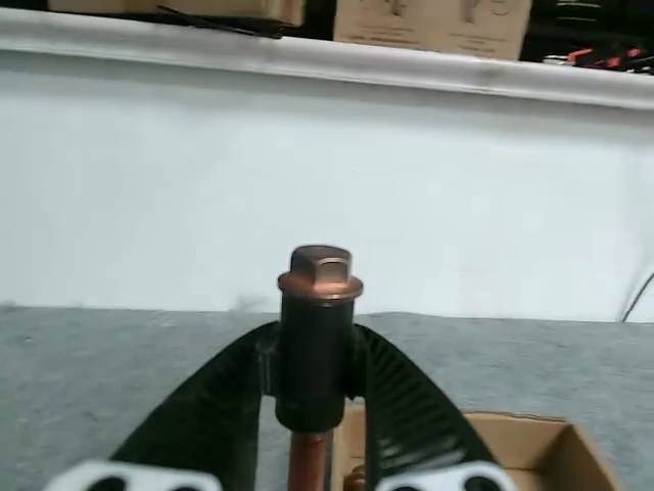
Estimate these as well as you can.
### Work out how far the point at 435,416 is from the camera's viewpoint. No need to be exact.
Somewhere near 9 centimeters.

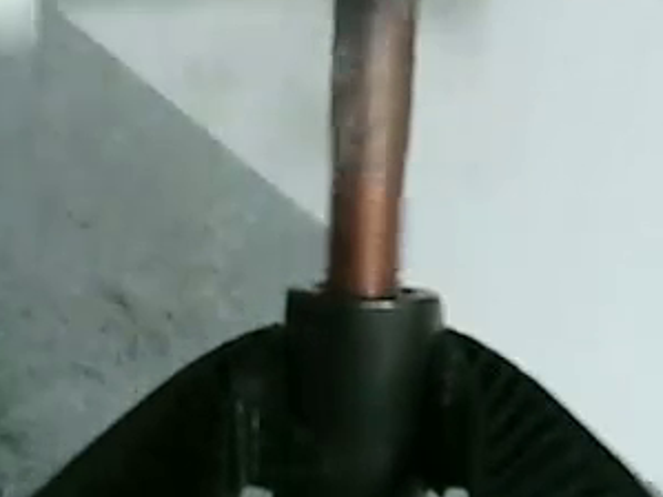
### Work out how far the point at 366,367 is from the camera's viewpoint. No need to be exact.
Somewhere near 12 centimeters.

